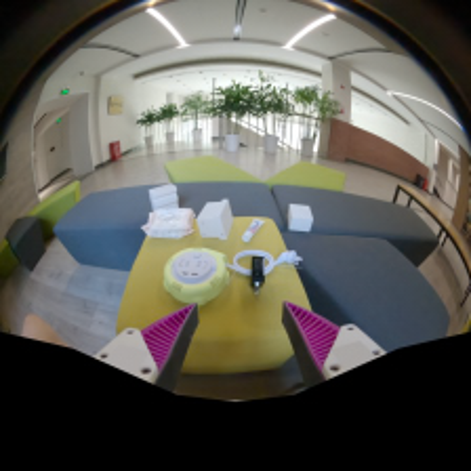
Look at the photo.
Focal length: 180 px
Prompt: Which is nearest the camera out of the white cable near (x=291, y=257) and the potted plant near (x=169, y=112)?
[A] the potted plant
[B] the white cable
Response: [B]

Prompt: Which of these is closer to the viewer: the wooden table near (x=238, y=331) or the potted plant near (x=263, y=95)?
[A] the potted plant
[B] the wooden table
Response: [B]

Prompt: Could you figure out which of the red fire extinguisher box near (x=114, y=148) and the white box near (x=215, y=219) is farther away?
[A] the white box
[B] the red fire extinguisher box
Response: [B]

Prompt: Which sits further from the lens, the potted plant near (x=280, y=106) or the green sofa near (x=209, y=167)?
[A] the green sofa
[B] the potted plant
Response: [B]

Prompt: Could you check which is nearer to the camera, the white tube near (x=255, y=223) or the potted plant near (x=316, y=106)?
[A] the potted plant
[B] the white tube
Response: [B]

